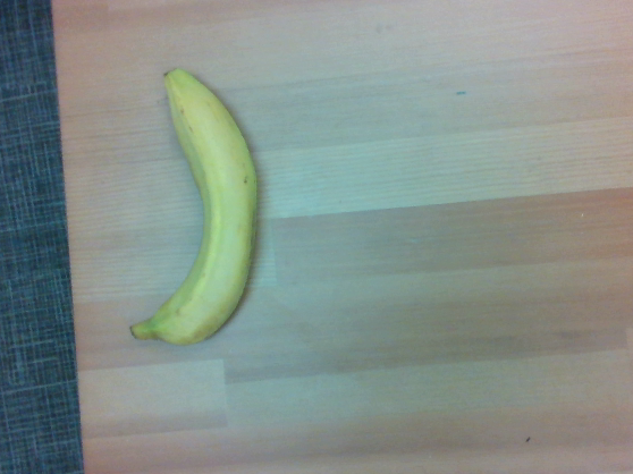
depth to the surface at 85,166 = 48.2 cm.
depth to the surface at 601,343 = 44.8 cm.
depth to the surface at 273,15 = 47.6 cm.
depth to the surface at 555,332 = 45.1 cm.
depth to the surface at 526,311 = 45.3 cm.
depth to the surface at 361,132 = 46.8 cm.
